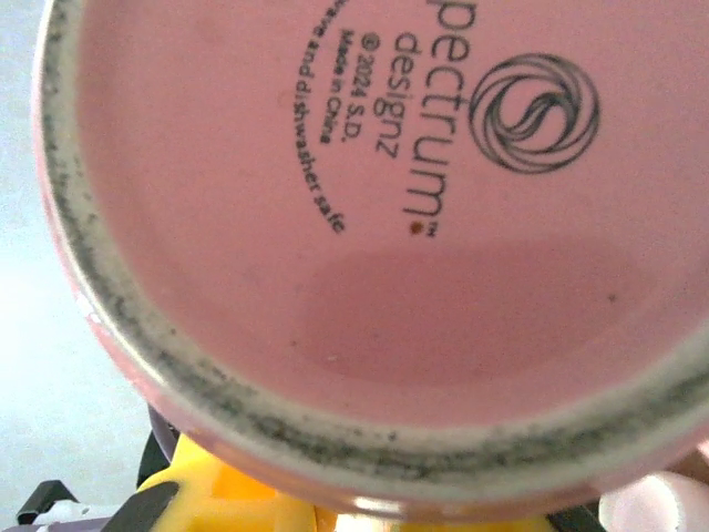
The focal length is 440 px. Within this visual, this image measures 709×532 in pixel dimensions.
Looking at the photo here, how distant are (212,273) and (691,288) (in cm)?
6.1

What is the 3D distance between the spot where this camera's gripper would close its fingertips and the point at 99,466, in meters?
0.750

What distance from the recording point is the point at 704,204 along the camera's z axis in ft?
0.183

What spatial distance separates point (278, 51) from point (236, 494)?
6.2 centimetres

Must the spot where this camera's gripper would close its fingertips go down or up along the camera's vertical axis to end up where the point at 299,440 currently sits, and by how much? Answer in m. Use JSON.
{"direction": "up", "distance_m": 0.017}

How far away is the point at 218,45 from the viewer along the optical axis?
6.0 cm

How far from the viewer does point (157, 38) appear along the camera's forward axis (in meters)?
0.061

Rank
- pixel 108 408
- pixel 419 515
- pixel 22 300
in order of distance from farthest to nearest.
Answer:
1. pixel 108 408
2. pixel 22 300
3. pixel 419 515

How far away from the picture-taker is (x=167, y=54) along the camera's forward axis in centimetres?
6.0

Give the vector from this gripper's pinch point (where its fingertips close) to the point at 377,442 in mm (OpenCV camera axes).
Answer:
(2, -16, -43)

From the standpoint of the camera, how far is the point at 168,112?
5.9cm

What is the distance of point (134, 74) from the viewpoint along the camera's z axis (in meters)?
0.061

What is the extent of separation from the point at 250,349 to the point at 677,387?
0.169 ft

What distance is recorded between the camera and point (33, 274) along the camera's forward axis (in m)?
0.620

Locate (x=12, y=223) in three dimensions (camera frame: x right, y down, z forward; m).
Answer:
(-0.480, -0.065, 0.607)

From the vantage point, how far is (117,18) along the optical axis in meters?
0.060

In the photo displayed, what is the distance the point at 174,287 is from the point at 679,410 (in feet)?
0.206

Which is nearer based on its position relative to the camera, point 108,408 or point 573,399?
point 573,399

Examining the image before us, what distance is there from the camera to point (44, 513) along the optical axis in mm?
352

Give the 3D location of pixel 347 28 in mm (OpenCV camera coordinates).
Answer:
(-1, -33, 59)

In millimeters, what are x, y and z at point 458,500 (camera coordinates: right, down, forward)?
(11, 25, 48)

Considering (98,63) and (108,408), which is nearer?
(98,63)

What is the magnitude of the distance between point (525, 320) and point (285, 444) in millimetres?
33

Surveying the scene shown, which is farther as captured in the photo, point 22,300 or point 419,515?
point 22,300

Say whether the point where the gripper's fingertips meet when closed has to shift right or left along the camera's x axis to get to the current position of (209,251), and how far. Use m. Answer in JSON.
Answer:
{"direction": "left", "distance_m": 0.019}

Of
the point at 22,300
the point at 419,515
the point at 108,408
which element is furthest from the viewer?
the point at 108,408
